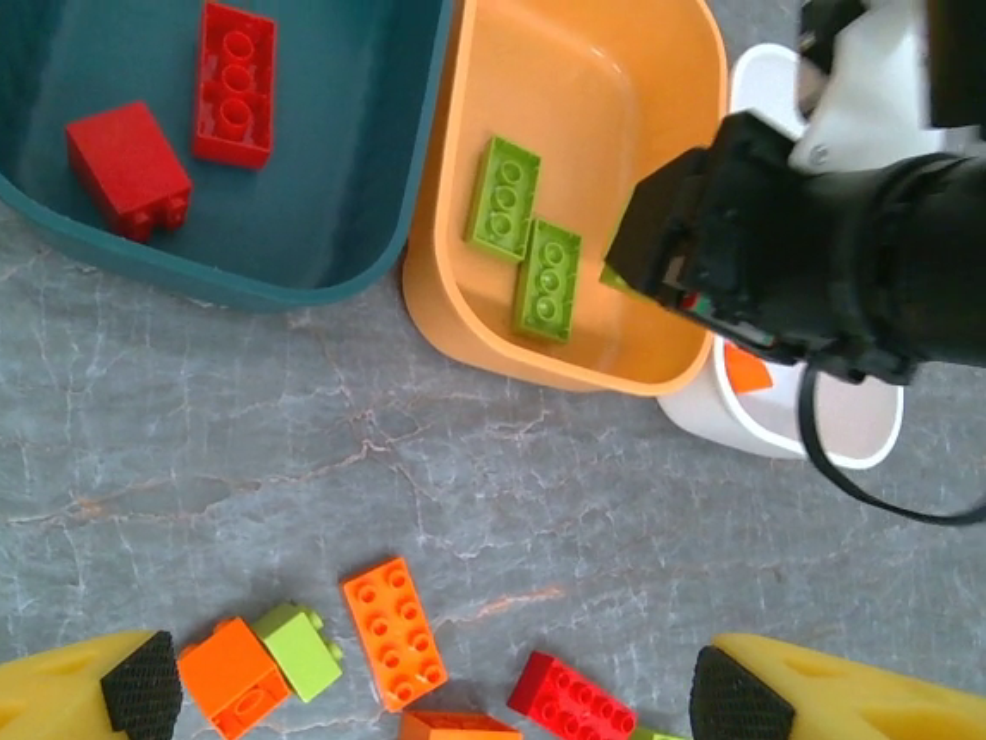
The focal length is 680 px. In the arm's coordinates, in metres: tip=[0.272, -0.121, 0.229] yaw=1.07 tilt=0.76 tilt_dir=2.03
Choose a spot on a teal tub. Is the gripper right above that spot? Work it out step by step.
Teal tub: at (350, 155)
Spot straight below the gripper: (193, 565)
Error right in the picture ≈ 0.066 m
Error up in the picture ≈ 0.198 m
Picture right, in the arm's axes = (cos(yaw), sin(yaw)) = (cos(1.07), sin(1.07)) = (0.480, 0.877)
Picture up, in the arm's axes = (-sin(yaw), cos(yaw)) = (-0.877, 0.480)
Move = error right * picture right + error up * picture up = 0.066 * (0.480, 0.877) + 0.198 * (-0.877, 0.480) = (-0.142, 0.153) m
New position = tip + move = (0.272, -0.121) + (-0.142, 0.153) = (0.130, 0.032) m
Distance to move = sqrt((-0.142)^2 + 0.153^2) = 0.209 m
Lined up (within 0.02 m)? 0.209 >= 0.02, so no
